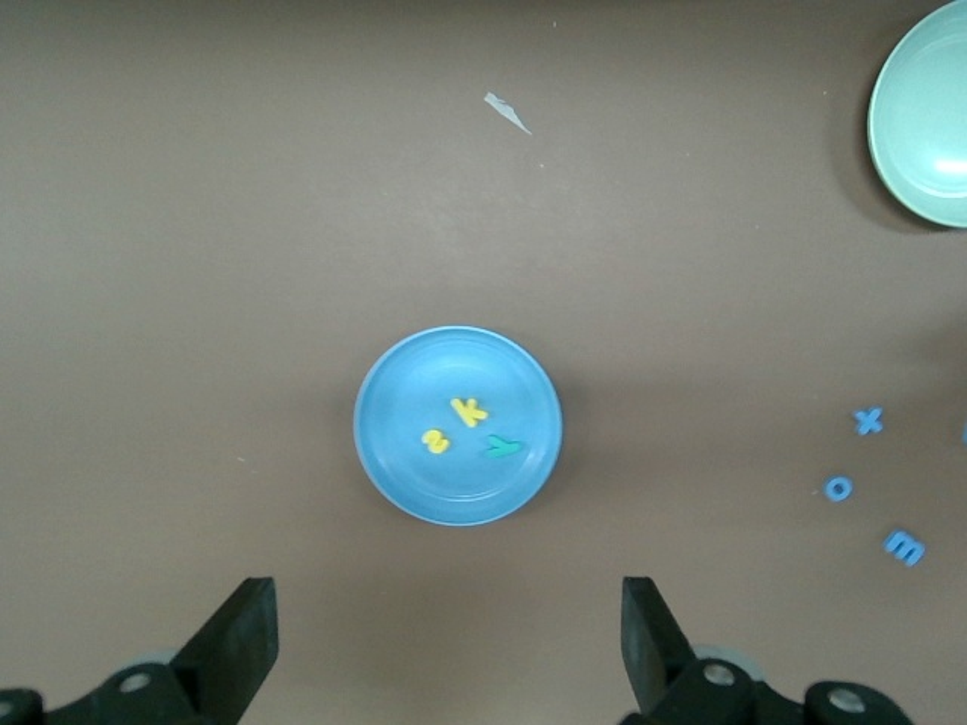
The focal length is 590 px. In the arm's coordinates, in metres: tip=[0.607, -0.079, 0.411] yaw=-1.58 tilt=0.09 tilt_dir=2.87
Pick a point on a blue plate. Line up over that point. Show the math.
Blue plate: pixel (458, 423)
Going straight down, the gripper lands at: (487, 360)
Gap right in the picture ≈ -0.029 m
Gap up in the picture ≈ -0.062 m
Picture right, in the arm's axes = (cos(yaw), sin(yaw)) = (cos(-1.58), sin(-1.58)) = (-0.009, -1.000)
Picture up, in the arm's axes = (-sin(yaw), cos(yaw)) = (1.000, -0.009)
Move = gap right × picture right + gap up × picture up = -0.029 × (-0.009, -1.000) + (-0.062) × (1.000, -0.009) = (-0.062, 0.030) m
New position = tip + move = (0.607, -0.079) + (-0.062, 0.030) = (0.545, -0.049) m
Length of the move = √((-0.062)² + 0.030²) = 0.069 m
Lined up before the move (within 0.02 m)? 0.069 ≥ 0.02, so no
